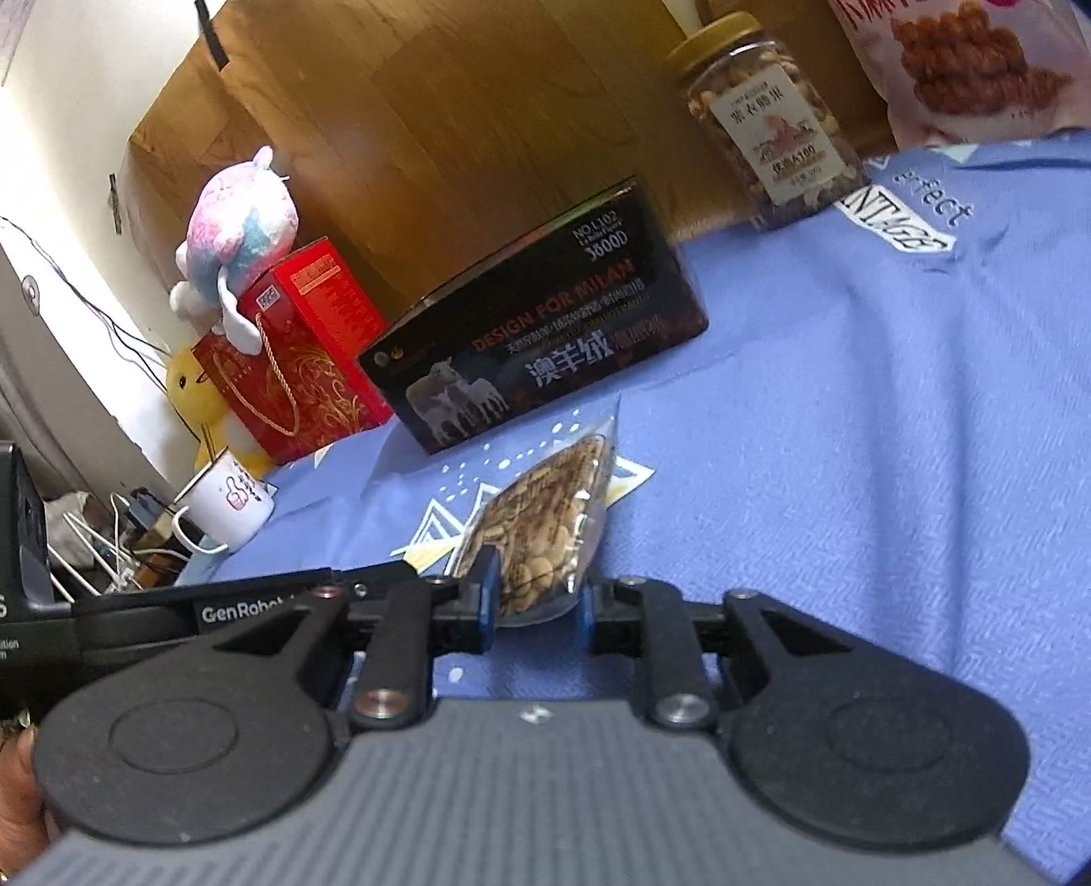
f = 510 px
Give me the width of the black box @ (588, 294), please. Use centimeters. 8.7 centimeters.
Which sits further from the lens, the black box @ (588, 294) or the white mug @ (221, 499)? The white mug.
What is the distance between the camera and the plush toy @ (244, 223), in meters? 0.399 meters.
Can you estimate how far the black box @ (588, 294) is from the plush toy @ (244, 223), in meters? 0.365 meters.
